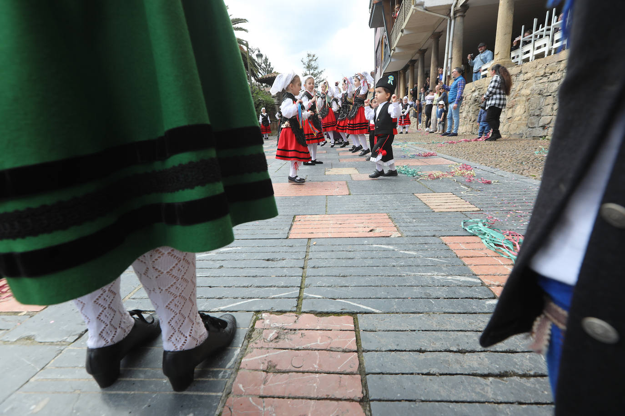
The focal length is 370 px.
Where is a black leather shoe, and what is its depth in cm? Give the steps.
Pixel: (118, 350)
Endpoints: (93, 375), (155, 317)
Span in the image = √((155 − 93)² + (375 − 317)²) = 85 px
Physical span ≈ 14.3 cm
Distance = focal length × physical span / span in the image = 370 × 14.3 / 85 = 62.2 cm
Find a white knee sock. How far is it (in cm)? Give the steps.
Pixel: (172, 295)
Endpoints: (158, 247), (189, 348)
Span in the image = √((189 − 158)² + (348 − 247)²) = 106 px
Physical span ≈ 16.2 cm
Distance = focal length × physical span / span in the image = 370 × 16.2 / 106 = 56.5 cm
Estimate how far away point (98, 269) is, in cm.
42.2
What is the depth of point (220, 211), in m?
0.461
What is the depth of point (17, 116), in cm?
37.8
